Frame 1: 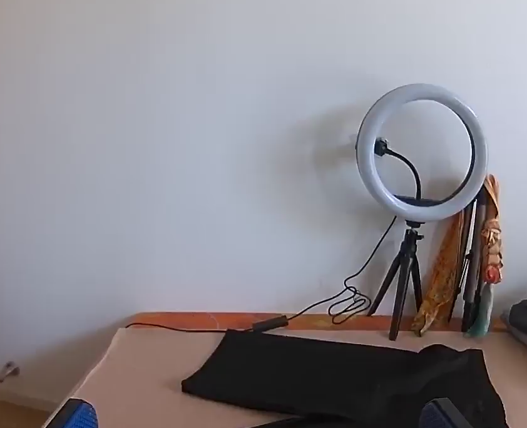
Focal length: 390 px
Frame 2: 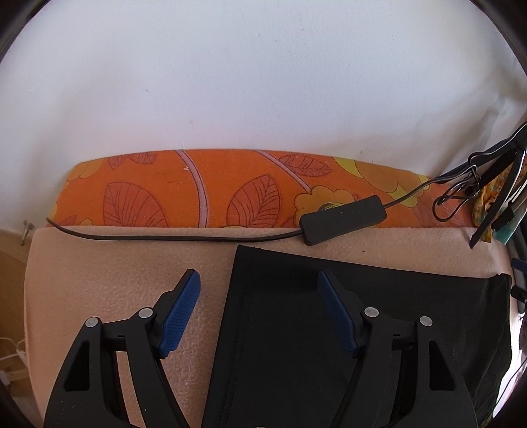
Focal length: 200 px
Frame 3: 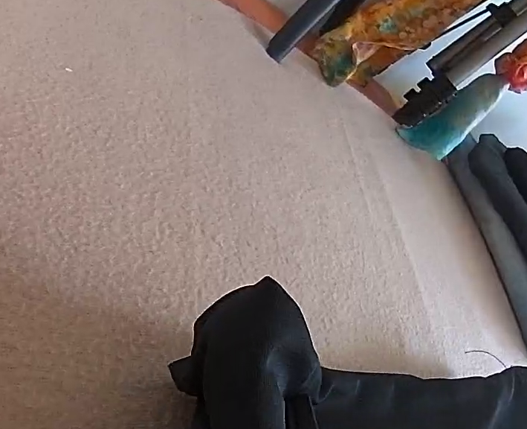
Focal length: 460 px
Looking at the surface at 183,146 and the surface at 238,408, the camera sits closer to the surface at 238,408.
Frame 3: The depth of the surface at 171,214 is 0.145 m.
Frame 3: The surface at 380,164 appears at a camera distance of 0.309 m.
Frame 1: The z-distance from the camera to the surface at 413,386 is 0.491 m.
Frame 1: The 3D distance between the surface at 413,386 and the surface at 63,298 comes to 0.802 m.
